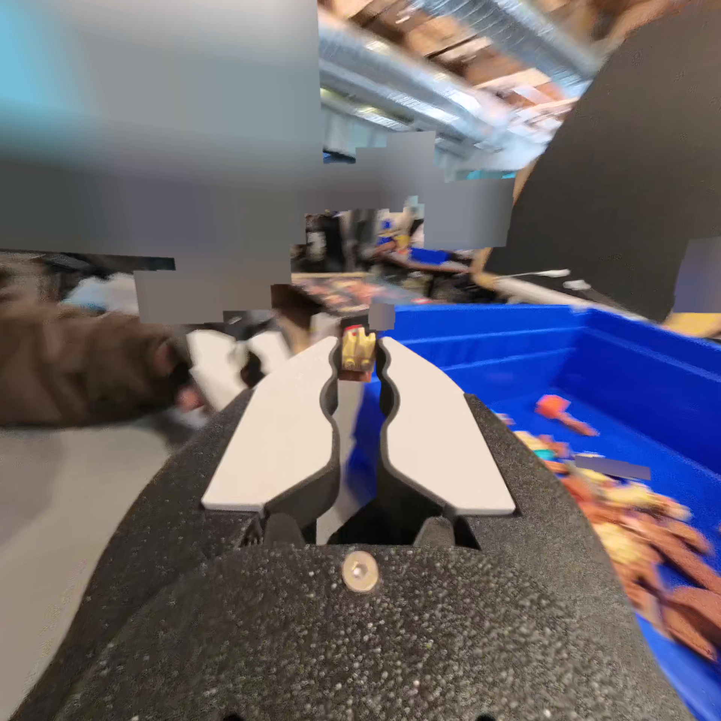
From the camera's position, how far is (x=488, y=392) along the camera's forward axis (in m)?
0.298

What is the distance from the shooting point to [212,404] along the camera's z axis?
0.196 metres

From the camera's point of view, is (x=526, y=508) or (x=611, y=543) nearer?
(x=526, y=508)

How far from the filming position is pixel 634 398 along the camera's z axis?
30.7 cm

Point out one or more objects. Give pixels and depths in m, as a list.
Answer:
- blue bin (585, 373): 0.342 m

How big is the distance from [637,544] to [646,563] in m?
0.010

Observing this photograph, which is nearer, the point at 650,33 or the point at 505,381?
the point at 505,381

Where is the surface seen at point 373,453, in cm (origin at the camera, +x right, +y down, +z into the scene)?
(0.9, 6.4, 20.8)

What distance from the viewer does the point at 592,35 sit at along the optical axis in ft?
11.529

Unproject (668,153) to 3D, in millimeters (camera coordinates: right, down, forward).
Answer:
(404, -271, 397)

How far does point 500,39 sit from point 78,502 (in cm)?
420.2

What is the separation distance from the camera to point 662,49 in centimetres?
44.1

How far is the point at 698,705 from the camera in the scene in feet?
0.263

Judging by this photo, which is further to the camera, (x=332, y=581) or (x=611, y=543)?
(x=611, y=543)

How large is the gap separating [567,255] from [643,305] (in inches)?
4.92

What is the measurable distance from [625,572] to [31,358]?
46.1cm

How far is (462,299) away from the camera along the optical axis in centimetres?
450.7

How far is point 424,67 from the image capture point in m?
4.418
